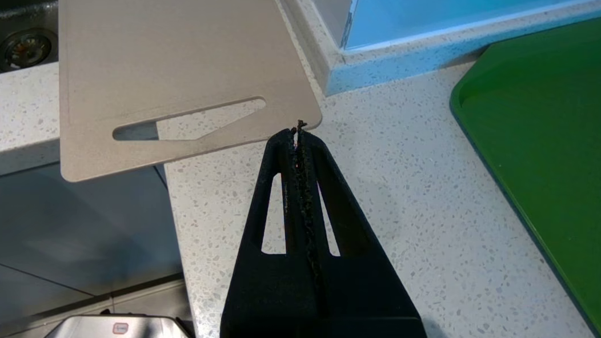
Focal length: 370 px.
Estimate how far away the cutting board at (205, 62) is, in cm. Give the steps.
Physical span ≈ 25.3 cm
Endpoints: (60, 65), (299, 61)
Apparent span = √((299 − 60)² + (65 − 61)²) = 239 px
Depth = focal length × physical span ÷ apparent span = 370 × 25.3 ÷ 239 = 39.2 cm
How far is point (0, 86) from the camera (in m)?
0.38
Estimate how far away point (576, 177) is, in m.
0.34
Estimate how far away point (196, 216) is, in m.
0.32
